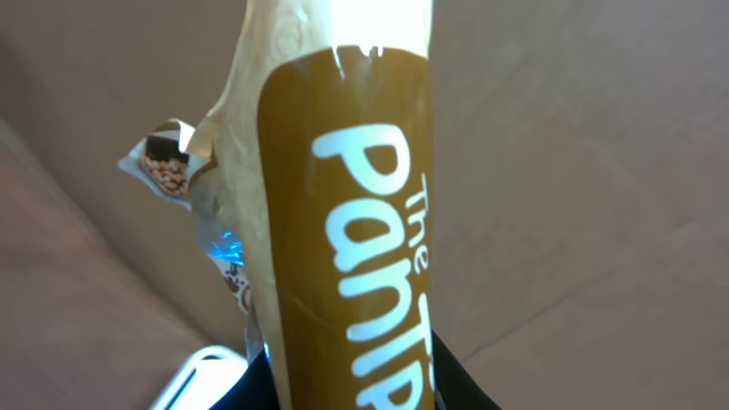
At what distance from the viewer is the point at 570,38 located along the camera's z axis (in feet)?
0.628

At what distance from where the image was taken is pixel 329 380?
0.058 metres

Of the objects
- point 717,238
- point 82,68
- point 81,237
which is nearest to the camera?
point 717,238

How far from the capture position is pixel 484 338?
28.0 cm

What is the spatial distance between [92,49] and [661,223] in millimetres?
480

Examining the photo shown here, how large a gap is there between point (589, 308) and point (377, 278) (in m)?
0.238

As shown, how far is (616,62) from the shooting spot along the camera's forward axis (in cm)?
18.7

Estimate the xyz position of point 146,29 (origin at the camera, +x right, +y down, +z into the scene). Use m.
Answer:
(-0.185, -0.150, 0.314)

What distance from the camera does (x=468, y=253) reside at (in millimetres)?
260

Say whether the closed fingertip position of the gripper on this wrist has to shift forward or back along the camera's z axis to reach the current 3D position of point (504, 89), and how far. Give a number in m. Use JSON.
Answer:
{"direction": "forward", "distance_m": 0.119}

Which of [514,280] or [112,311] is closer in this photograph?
[514,280]

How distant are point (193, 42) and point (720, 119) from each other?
1.134 ft

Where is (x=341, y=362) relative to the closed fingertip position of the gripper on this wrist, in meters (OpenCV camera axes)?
(-0.003, -0.010, -0.037)

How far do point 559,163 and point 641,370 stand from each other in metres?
0.151

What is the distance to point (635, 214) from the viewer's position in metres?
0.208

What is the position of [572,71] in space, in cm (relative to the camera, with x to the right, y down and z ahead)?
(11.3, -7.1, 19.6)

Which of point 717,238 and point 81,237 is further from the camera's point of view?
point 81,237

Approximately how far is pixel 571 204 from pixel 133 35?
1.225 ft

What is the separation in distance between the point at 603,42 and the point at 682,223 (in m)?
0.108

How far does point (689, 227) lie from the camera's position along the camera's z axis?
199 millimetres

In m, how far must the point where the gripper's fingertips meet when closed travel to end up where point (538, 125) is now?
0.176

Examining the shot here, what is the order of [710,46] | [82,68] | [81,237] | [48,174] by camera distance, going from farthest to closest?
[48,174] > [81,237] > [82,68] > [710,46]

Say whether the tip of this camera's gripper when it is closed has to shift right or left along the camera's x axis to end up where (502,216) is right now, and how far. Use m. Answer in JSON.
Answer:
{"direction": "right", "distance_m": 0.093}

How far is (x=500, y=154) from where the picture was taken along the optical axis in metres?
0.227

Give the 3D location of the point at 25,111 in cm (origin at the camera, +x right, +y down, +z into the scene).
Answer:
(-40.4, -11.1, 44.0)

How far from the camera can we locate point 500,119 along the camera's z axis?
220 mm

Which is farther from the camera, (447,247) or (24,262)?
(24,262)
